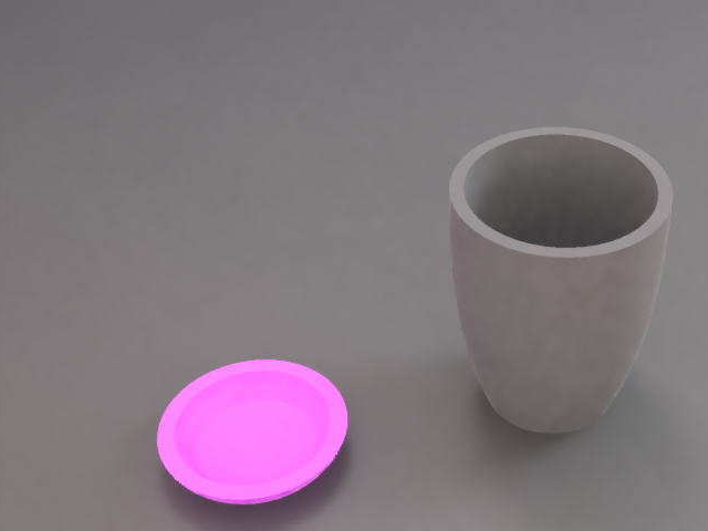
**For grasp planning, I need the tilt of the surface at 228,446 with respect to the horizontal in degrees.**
0

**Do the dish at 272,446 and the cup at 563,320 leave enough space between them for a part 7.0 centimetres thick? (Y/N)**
N

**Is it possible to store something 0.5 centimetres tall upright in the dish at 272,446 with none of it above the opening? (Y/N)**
Y

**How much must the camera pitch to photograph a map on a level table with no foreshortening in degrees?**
51

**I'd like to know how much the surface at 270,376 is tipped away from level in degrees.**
65

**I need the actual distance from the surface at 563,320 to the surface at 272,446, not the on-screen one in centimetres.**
9.7

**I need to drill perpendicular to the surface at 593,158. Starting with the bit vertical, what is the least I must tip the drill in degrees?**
90

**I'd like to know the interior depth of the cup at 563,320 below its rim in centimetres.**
6.8

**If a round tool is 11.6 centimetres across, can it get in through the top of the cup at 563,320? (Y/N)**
N

